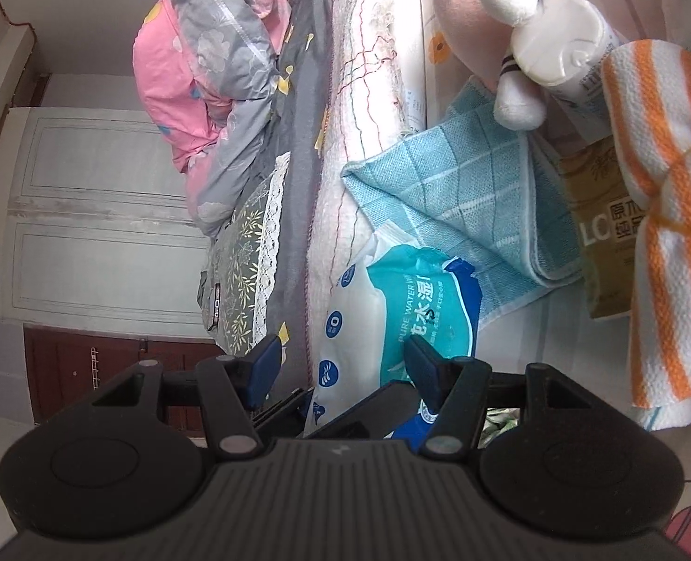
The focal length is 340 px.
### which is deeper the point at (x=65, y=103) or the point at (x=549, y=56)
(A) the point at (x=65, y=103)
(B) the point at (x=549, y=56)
(A) the point at (x=65, y=103)

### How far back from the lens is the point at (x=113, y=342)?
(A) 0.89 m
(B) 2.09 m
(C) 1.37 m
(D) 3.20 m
(B) 2.09 m

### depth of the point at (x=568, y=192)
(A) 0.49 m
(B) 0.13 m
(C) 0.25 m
(B) 0.13 m

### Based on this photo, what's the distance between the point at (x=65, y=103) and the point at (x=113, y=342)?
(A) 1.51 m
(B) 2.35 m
(B) 2.35 m

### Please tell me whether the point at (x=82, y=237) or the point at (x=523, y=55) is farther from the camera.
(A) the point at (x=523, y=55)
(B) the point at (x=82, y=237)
(B) the point at (x=82, y=237)

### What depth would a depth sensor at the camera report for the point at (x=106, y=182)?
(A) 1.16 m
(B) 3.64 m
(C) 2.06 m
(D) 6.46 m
(C) 2.06 m

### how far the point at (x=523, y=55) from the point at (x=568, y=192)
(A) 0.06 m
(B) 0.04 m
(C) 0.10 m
(A) 0.06 m

